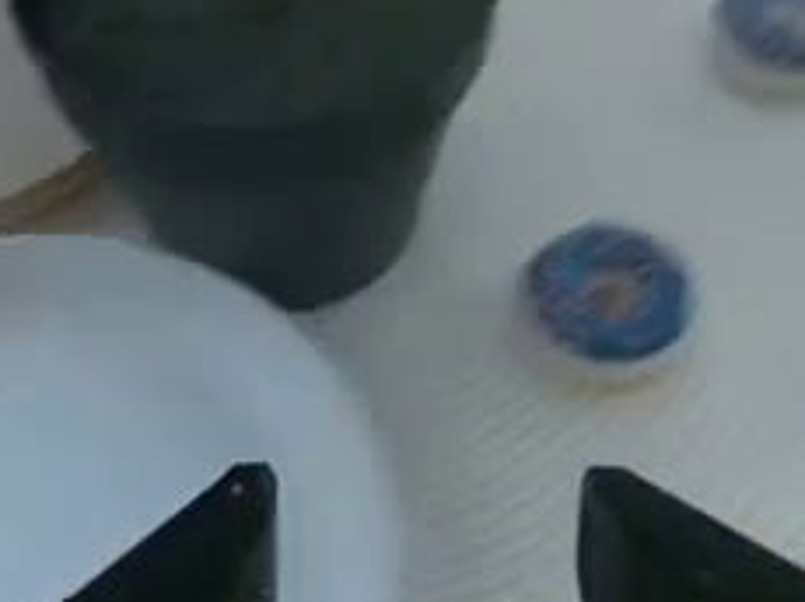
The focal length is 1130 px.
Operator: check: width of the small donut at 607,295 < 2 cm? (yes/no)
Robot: no
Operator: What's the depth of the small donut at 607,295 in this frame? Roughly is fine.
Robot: around 31 cm
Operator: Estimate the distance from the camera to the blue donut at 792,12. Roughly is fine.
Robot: around 37 cm
